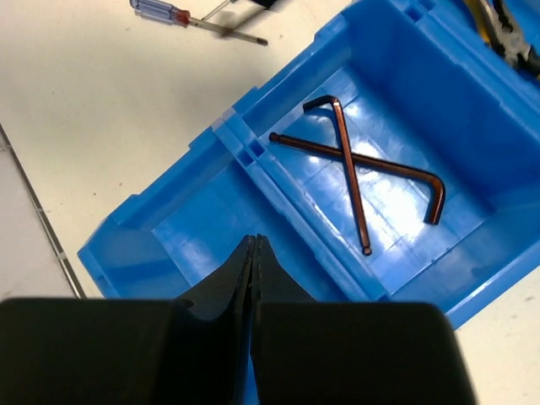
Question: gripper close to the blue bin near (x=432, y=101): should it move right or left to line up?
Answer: right

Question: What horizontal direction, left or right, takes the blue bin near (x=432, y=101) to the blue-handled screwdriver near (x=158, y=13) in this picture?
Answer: left

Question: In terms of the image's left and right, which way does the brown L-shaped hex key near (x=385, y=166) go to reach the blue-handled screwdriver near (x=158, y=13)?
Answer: left

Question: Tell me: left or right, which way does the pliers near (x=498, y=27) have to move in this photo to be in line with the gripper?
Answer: left

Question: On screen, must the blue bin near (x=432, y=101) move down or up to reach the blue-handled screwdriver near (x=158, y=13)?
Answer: up

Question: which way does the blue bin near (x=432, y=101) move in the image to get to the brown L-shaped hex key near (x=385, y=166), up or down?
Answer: down

